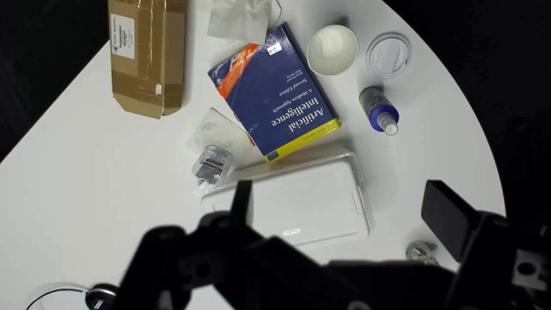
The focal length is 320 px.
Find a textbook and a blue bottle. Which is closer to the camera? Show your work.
Textbook: at (280, 93), depth ≈ 64.8 cm
Blue bottle: at (378, 109), depth ≈ 54.1 cm
Depths: 54.1 < 64.8
Closer to the camera: blue bottle
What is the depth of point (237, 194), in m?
0.140
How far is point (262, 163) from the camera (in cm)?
77.4
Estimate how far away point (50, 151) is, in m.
0.826
